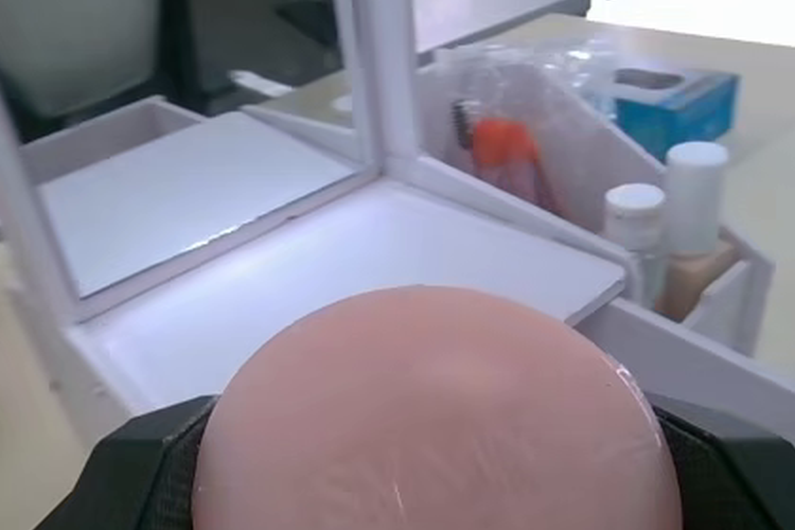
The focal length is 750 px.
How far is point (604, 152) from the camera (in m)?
0.357
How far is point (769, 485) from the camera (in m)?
0.068
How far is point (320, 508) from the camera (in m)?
0.075
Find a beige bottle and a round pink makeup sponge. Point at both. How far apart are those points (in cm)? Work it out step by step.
Beige bottle: pixel (699, 254), depth ≈ 31.7 cm
Round pink makeup sponge: pixel (438, 500), depth ≈ 7.4 cm
Gap in the image plane ≈ 15.2 cm
Depth gap = 31.7 - 7.4 = 24.3 cm
Total distance = √(gap in the image plane² + depth gap²) = √(15.2² + 24.3²) = 28.7 cm
